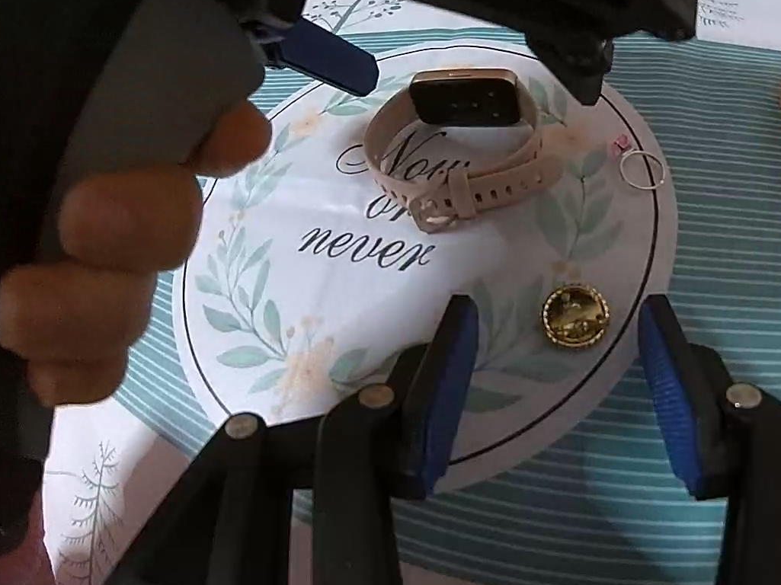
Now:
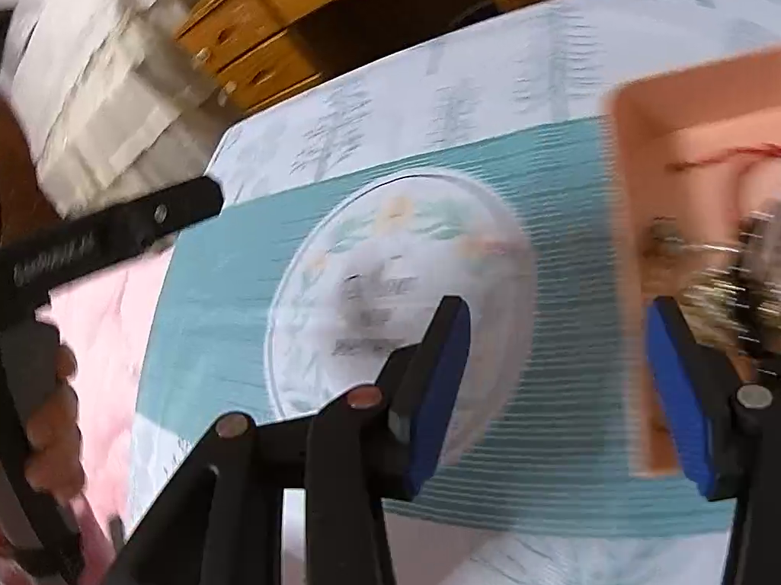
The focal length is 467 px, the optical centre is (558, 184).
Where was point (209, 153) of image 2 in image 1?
hidden
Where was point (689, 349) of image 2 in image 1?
on the gripper
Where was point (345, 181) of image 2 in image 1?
[371, 40]
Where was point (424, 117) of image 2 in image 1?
out of view
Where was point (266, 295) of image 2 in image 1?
hidden
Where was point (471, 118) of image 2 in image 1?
hidden
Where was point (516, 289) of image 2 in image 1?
[642, 210]
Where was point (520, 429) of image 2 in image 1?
[641, 429]
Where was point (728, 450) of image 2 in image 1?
on the gripper
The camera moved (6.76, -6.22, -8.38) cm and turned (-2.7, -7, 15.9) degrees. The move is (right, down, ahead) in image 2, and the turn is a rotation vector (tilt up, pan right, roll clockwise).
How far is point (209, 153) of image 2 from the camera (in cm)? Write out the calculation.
Match in image 1: hidden, so can't triangulate
Estimated depth ≈ 109.0 cm
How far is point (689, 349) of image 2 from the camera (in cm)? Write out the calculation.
Match in image 1: it moves with the camera, so can't triangulate
Estimated depth ≈ 8.9 cm
